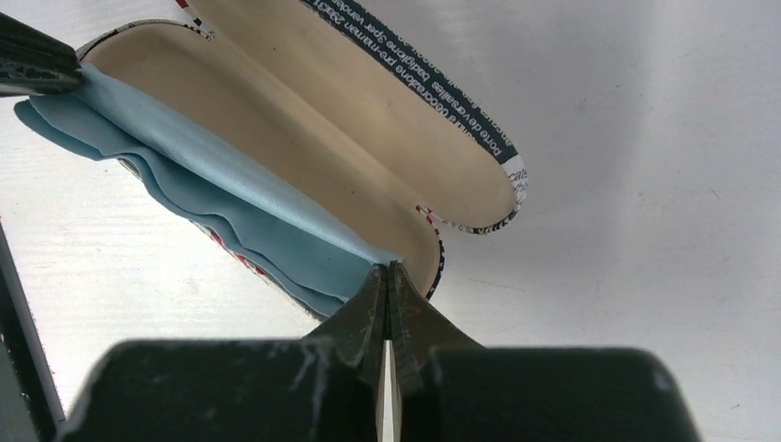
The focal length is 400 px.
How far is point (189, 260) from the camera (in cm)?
19.9
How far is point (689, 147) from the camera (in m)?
0.141
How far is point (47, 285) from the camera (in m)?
0.226
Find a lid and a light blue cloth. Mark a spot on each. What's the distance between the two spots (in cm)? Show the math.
Lid: pixel (302, 78), depth ~ 15.6 cm
Light blue cloth: pixel (107, 122), depth ~ 13.7 cm
Gap in the image plane ~ 6.8 cm
Depth gap = 15.6 - 13.7 = 1.9 cm
Total distance = sqrt(gap in the image plane**2 + depth gap**2) = sqrt(6.8**2 + 1.9**2) = 7.1 cm
